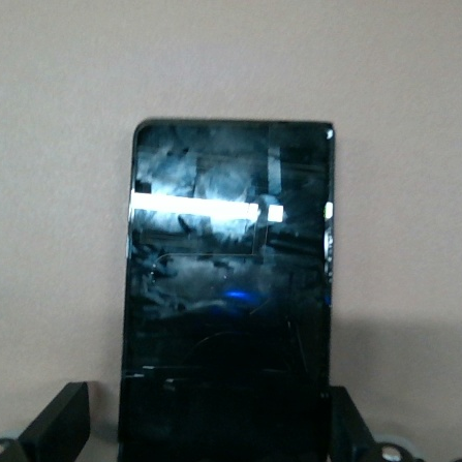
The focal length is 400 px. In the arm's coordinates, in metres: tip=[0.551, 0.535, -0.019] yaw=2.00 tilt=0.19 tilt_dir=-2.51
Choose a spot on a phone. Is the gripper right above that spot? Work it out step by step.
Phone: pixel (225, 367)
Spot straight below the gripper: (209, 395)
Gap right in the picture ≈ 0.008 m
Gap up in the picture ≈ 0.018 m
Picture right, in the arm's axes = (cos(yaw), sin(yaw)) = (cos(2.00), sin(2.00)) = (-0.416, 0.909)
Picture up, in the arm's axes = (-sin(yaw), cos(yaw)) = (-0.909, -0.416)
Move = gap right · picture right + gap up · picture up = 0.008 · (-0.416, 0.909) + 0.018 · (-0.909, -0.416) = (-0.020, 0.000) m
Goal = tip + move = (0.551, 0.535) + (-0.020, 0.000) = (0.531, 0.535) m
Distance to move = √((-0.020)² + 0.000²) = 0.02000 m
Lined up (within 0.02 m)? 0.02000 ≥ 0.02, so no
